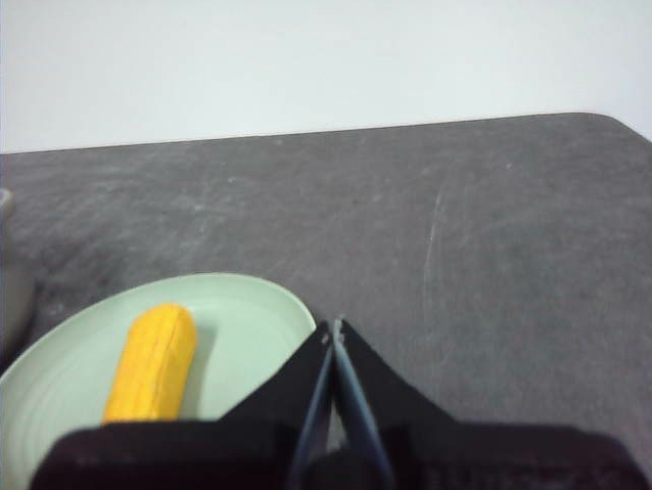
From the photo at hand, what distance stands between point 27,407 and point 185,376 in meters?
0.099

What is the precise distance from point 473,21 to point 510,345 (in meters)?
0.552

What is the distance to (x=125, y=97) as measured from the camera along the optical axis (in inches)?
31.08

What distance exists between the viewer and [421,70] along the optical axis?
0.725m

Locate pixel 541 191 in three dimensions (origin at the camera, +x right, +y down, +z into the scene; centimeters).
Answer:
(23.5, -5.8, 50.1)

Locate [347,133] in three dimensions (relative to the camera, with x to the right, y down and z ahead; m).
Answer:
(0.037, -0.187, 0.769)

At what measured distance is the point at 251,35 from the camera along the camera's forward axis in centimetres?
71.9

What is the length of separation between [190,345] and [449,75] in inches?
23.79

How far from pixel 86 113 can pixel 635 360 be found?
85.8cm

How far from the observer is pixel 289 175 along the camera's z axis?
62.2 cm

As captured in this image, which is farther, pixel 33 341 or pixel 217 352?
pixel 33 341

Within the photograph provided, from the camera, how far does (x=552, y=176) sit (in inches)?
20.98

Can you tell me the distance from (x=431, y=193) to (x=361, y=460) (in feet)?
1.558

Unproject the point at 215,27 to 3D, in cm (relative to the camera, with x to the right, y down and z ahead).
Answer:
(-17.1, -33.7, 71.7)

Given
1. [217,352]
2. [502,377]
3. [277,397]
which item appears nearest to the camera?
[277,397]

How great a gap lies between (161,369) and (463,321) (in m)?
0.206

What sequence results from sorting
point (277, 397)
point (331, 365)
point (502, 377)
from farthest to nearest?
1. point (502, 377)
2. point (331, 365)
3. point (277, 397)

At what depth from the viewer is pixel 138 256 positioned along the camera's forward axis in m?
0.472

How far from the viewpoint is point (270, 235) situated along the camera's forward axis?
48.1cm

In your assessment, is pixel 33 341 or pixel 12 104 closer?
pixel 33 341

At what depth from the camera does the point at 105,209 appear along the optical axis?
0.585 meters

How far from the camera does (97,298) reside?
1.354 ft

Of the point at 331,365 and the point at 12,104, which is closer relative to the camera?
the point at 331,365
